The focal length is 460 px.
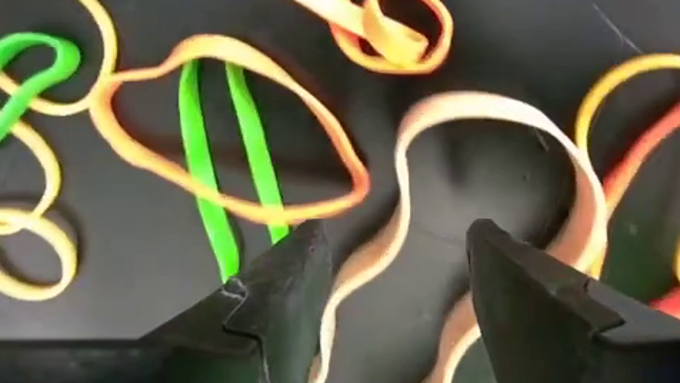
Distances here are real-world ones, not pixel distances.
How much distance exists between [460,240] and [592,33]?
0.201 ft

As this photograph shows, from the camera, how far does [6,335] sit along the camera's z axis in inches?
6.42

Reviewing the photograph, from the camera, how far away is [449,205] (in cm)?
12.4

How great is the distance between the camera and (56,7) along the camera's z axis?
0.12 m

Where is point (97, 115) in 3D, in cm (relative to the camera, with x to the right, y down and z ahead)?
(-6.2, -2.0, 12.0)

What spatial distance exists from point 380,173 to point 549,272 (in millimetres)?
55

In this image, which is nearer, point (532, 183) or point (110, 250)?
point (532, 183)

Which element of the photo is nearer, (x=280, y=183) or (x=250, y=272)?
(x=250, y=272)

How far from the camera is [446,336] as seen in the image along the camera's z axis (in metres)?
0.14

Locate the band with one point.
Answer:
(477,182)

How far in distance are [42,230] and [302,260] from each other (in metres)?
0.10

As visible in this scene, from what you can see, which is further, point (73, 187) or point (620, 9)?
point (73, 187)

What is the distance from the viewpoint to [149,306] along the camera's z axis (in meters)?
0.15

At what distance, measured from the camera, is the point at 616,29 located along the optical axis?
0.10 metres

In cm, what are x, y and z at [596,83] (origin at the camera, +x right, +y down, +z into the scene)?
(6.1, -2.6, 10.7)

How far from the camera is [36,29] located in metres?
0.12

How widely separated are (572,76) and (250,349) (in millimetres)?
95

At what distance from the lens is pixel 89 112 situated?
125 millimetres
